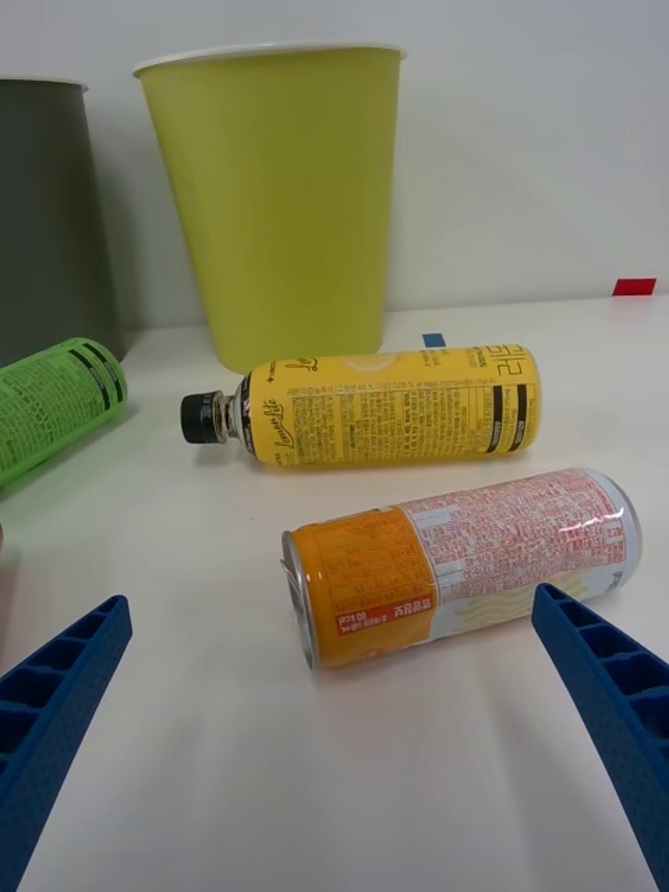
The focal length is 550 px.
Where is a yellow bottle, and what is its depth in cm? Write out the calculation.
Position in the image: (375, 407)
Endpoints: (181, 425), (539, 396)
Apparent size = √((539 − 181)² + (425 − 396)²) = 359 px
True size ≈ 20.5 cm
Depth = focal length × true size / apparent size = 550 × 20.5 / 359 = 31.4 cm
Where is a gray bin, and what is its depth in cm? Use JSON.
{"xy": [48, 211], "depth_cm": 42.5}
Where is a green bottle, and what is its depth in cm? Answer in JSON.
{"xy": [57, 404], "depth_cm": 34.9}
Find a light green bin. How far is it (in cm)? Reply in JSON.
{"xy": [287, 211], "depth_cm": 39.3}
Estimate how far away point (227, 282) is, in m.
0.43
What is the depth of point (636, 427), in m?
0.36
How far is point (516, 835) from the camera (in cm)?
15.8
